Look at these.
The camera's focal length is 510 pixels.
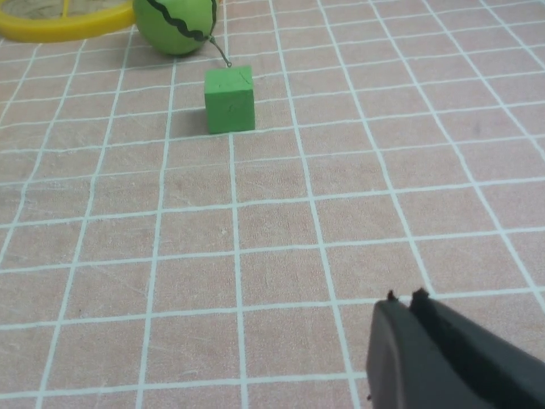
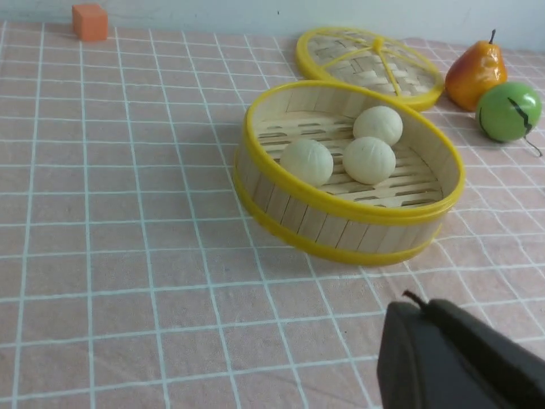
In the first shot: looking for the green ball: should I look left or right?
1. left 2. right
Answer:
1
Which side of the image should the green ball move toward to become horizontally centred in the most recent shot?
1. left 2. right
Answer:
1
